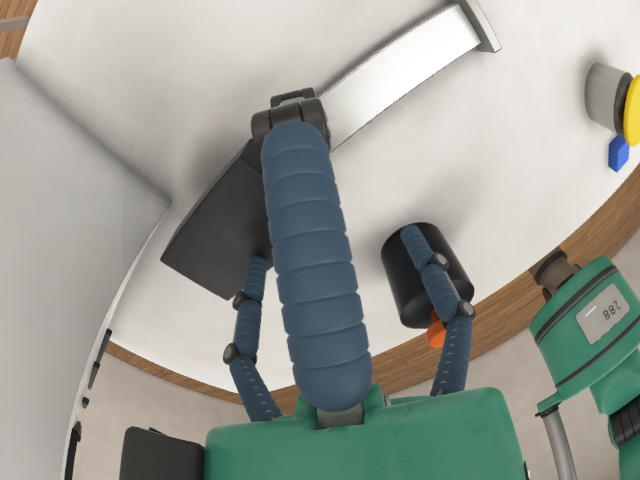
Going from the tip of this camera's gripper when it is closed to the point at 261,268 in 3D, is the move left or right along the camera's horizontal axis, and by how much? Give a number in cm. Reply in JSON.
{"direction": "left", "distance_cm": 4.8}

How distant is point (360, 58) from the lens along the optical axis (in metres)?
0.173

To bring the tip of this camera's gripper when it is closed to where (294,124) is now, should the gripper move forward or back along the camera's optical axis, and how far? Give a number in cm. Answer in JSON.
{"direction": "back", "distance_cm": 12.4}

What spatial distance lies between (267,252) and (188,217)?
2.72 inches

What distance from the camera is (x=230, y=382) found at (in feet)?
2.075

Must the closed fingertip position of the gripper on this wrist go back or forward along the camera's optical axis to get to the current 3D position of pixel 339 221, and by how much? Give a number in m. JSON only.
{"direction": "back", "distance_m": 0.127}

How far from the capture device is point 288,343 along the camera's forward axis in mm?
45

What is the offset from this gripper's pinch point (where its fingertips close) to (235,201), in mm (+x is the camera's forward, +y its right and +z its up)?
(-10, -61, 5)

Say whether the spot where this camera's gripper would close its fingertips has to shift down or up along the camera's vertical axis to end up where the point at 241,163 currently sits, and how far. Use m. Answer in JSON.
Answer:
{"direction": "up", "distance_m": 0.027}

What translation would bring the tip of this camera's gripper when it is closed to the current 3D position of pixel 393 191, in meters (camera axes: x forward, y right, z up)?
(0.087, 0.077, 0.031)

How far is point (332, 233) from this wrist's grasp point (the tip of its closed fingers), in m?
0.131

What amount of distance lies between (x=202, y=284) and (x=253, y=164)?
130 mm

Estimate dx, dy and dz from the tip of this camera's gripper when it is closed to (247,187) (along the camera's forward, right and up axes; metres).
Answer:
(-0.016, -0.051, 0.013)

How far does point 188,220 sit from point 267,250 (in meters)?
0.066

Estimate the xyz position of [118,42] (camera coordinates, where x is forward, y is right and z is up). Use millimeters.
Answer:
(128, -189, 186)

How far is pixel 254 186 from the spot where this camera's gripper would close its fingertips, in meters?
0.050

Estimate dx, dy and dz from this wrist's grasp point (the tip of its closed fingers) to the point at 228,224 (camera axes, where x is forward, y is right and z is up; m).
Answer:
(0.002, -0.070, -0.010)

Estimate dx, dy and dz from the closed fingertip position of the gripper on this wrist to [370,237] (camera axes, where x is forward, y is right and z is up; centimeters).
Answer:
(12.8, 5.9, -1.8)

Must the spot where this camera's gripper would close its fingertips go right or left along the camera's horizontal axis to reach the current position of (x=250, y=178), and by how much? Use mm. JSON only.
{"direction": "left", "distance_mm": 48}

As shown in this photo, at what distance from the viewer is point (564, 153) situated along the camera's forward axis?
22.4 centimetres
